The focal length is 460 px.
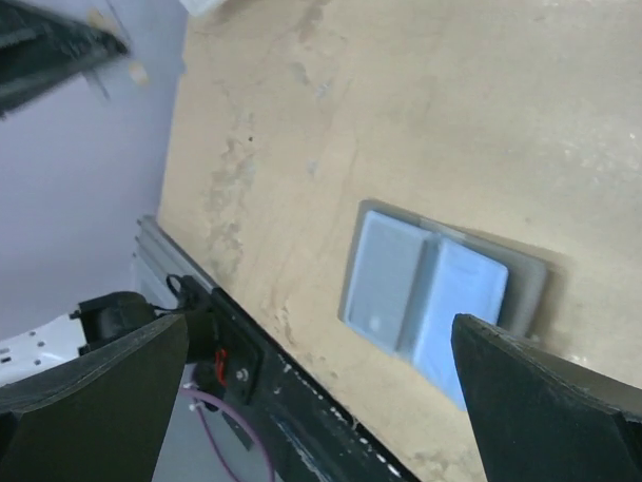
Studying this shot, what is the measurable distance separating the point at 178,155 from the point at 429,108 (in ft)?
1.407

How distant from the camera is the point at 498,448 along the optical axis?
10.8cm

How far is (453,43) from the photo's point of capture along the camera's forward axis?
1.009 feet

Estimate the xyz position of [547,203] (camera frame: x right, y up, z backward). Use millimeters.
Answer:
(130, 22, -261)

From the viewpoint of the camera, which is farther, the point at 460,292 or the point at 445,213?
the point at 445,213

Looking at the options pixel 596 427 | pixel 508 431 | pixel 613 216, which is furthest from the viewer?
pixel 613 216

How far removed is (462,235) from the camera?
0.989 ft

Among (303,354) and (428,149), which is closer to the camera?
(428,149)

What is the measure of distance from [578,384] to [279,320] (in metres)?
0.392

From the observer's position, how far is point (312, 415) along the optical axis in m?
0.420

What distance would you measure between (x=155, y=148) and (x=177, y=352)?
2.094 ft

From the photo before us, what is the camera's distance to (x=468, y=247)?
0.970ft

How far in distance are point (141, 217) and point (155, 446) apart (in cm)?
68.1

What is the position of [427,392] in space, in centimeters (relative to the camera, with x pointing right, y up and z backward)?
(7.6, -10.9, -32.6)

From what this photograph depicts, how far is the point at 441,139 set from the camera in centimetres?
31.5

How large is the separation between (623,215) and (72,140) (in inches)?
25.92

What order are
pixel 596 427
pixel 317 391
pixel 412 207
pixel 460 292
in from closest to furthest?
1. pixel 596 427
2. pixel 460 292
3. pixel 412 207
4. pixel 317 391

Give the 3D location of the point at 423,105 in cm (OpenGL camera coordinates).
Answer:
(7.3, 9.6, -32.7)

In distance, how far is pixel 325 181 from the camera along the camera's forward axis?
409 mm

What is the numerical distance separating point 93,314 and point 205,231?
0.178 m

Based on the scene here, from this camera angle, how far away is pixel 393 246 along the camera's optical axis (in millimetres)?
330

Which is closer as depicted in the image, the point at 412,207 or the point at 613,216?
the point at 613,216

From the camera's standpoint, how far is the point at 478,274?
27.6cm
